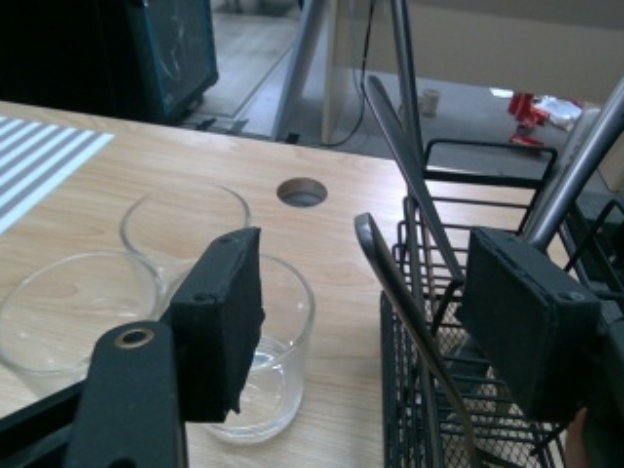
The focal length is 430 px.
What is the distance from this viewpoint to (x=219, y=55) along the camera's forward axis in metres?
2.492

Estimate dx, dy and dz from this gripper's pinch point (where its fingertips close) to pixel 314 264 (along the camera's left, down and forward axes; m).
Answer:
(0.010, 0.018, 0.232)

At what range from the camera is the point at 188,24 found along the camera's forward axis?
1.743 metres

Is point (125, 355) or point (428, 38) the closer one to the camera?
point (125, 355)

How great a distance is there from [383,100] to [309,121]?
5.895ft

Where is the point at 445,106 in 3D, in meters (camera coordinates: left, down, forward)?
(-0.679, -0.648, 2.118)

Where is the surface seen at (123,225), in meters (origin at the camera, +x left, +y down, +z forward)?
(0.107, -0.005, 0.245)

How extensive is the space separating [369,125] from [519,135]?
2.276 feet

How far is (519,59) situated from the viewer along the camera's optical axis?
1396mm

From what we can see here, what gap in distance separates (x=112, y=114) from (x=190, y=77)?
1.664 feet

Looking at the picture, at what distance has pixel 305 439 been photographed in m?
0.241

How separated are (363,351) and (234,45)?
8.888ft

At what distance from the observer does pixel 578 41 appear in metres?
1.321

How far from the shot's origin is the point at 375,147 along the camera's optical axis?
1.770m

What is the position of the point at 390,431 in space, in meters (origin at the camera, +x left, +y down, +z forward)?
(-0.040, 0.101, 0.213)

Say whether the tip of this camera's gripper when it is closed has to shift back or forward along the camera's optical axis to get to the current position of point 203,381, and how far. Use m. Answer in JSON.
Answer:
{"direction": "back", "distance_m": 0.039}

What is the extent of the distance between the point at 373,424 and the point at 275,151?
1.026 ft

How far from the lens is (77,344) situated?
0.233m

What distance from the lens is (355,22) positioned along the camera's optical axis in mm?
1429

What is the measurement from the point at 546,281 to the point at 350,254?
28.2 cm

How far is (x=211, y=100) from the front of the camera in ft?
6.745

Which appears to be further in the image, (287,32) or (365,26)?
(287,32)

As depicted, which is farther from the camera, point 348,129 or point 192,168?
point 348,129

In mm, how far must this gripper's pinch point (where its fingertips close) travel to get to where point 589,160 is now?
147

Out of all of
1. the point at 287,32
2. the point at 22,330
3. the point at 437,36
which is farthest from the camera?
the point at 287,32

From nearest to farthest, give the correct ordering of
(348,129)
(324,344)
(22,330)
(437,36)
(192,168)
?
(22,330)
(324,344)
(192,168)
(437,36)
(348,129)

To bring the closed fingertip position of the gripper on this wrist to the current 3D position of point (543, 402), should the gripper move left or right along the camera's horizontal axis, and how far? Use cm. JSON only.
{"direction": "right", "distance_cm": 2.7}
